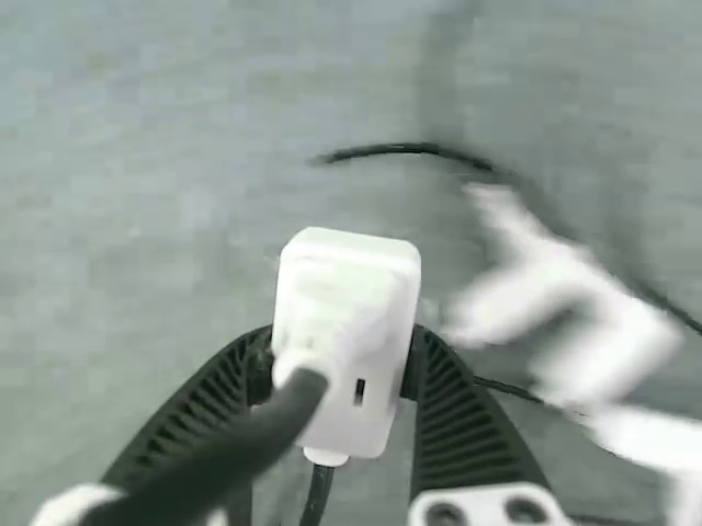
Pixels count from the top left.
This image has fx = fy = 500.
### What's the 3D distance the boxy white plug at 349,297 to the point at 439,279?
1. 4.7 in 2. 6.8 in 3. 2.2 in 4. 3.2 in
1. 4.7 in

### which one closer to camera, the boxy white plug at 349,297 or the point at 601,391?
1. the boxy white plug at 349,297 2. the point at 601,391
1. the boxy white plug at 349,297

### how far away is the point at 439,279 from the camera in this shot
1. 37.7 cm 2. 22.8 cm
2. 22.8 cm

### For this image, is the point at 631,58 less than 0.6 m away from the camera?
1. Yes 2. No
1. Yes

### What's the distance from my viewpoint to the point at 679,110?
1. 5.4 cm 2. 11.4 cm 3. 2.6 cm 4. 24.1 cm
4. 24.1 cm

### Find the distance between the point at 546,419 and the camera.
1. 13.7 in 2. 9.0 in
2. 9.0 in

